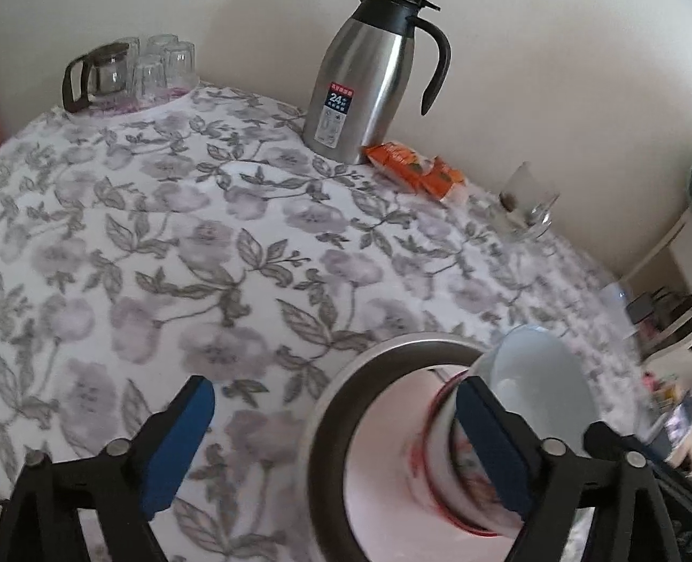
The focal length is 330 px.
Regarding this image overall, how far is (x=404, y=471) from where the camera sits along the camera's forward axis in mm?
188

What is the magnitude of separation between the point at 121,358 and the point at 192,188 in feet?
0.698

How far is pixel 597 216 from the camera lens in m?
0.564

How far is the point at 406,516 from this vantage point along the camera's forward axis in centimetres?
16.9

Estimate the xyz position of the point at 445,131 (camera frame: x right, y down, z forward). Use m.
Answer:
(0.186, -0.279, 0.547)

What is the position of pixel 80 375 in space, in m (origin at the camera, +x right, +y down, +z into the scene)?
(-0.218, 0.076, 0.196)

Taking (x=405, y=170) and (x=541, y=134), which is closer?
(x=405, y=170)

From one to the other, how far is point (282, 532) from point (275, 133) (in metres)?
0.511

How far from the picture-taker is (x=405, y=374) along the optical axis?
233 millimetres

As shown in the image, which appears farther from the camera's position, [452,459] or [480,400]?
[452,459]

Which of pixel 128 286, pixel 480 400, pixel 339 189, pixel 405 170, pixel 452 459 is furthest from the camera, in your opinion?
pixel 405 170

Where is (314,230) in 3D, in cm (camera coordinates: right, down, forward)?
(-3.6, -5.7, 36.9)

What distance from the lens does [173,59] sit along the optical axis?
16.22 inches

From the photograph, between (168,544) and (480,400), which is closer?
(480,400)

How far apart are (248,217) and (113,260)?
157 mm

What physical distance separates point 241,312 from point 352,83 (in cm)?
32.4

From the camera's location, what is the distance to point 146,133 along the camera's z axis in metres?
0.392

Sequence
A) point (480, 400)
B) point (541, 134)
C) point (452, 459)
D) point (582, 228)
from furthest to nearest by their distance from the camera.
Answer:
1. point (582, 228)
2. point (541, 134)
3. point (452, 459)
4. point (480, 400)

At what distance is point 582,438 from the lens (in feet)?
0.473

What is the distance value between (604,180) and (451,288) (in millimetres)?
485

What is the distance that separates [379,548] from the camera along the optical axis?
5.91 inches

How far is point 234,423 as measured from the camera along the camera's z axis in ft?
0.736

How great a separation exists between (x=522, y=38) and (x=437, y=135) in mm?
258
